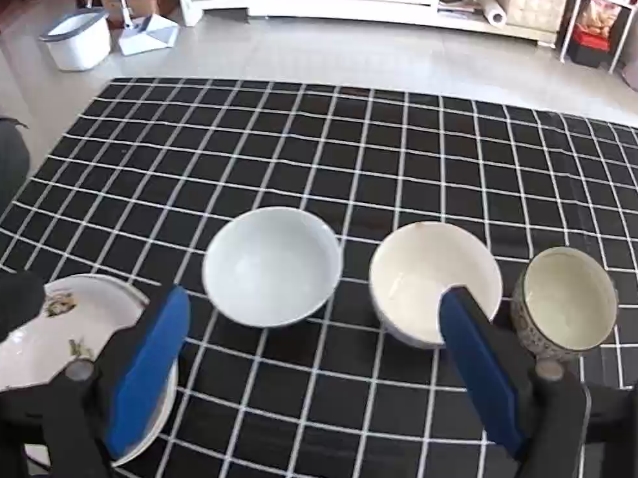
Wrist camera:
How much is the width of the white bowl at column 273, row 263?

Approx. 11.5 cm

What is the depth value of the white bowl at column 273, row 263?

Approx. 35.4 cm

